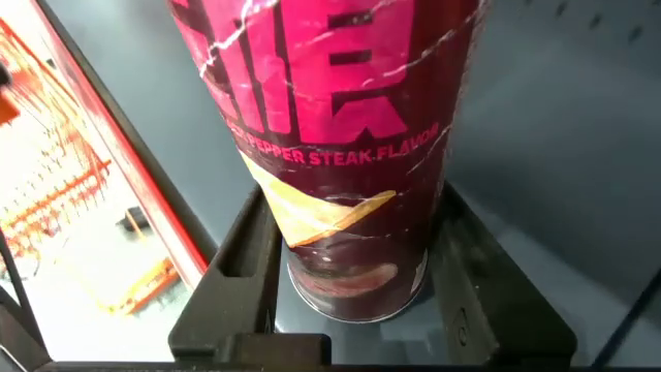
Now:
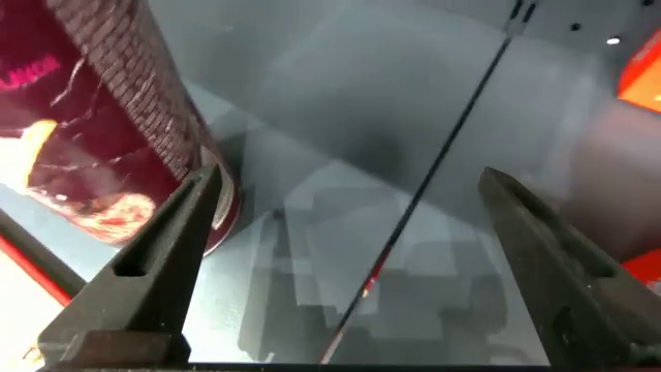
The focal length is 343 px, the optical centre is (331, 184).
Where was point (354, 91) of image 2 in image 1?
[555, 164]
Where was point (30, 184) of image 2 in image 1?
[308, 244]
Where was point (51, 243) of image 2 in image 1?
hidden
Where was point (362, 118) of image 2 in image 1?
[564, 198]
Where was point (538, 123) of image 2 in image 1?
out of view
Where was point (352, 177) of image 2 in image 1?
[552, 266]
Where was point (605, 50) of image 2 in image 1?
out of view
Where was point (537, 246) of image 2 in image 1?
on the gripper
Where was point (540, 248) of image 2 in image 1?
on the gripper
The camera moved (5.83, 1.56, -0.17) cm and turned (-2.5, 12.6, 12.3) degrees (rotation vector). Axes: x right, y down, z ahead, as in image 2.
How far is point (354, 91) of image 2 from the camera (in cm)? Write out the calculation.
In image 1: (555, 164)
Lens distortion: small
Without the rotation = (555, 164) rotated by (2.5, -12.6, -12.3) degrees = (451, 117)
Shift in x = 451 - 354 = 97 px
Pixels from centre = 451 - 331 = 120 px
Depth = (focal length · move right - pixels from centre · move ahead) / shift = (343 · 5.83 - 120 · (-0.17)) / 97 = (1999.69 - (-20.4)) / 97 = 2020.09 / 97 = 20.8 cm
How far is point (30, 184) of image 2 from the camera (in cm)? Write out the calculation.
In image 1: (308, 244)
Lens distortion: small
Without the rotation = (308, 244) rotated by (2.5, -12.6, -12.3) degrees = (243, 242)
Shift in x = 243 - 30 = 213 px
Pixels from centre = 243 - 331 = -88 px
Depth = (focal length · move right - pixels from centre · move ahead) / shift = (343 · 5.83 - (-88) · (-0.17)) / 213 = (1999.69 - 14.96) / 213 = 1984.73 / 213 = 9.3 cm
